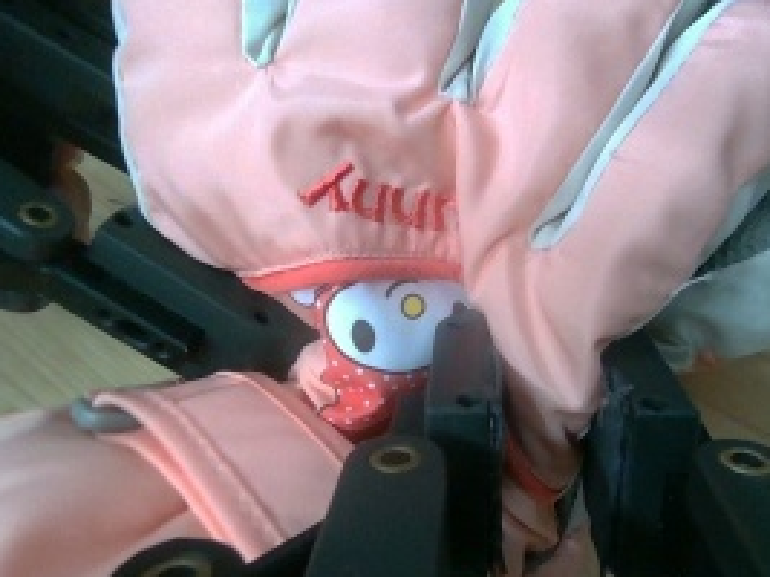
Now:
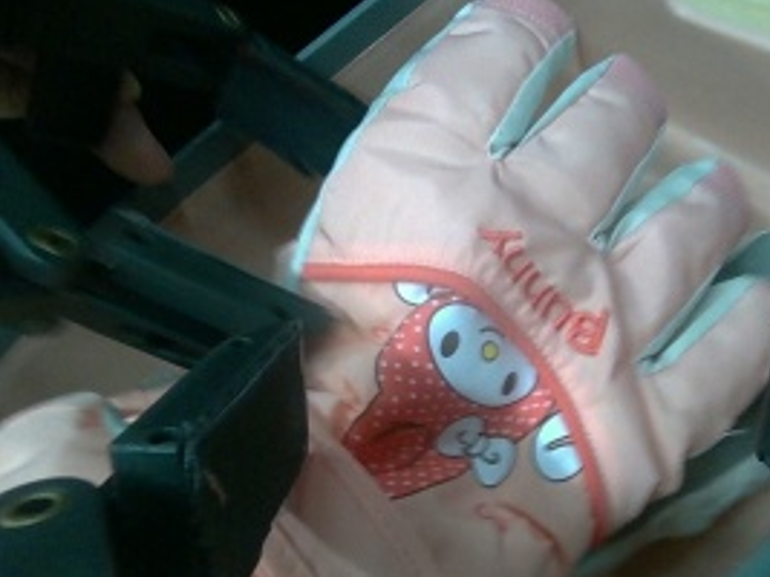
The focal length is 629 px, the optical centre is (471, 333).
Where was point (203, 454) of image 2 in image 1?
on the gripper
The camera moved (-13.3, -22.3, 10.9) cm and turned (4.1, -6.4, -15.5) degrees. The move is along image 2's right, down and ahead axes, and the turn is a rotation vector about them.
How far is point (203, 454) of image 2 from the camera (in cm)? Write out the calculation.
Same point in image 1: it moves with the camera, so can't triangulate
Depth ~ 6.2 cm
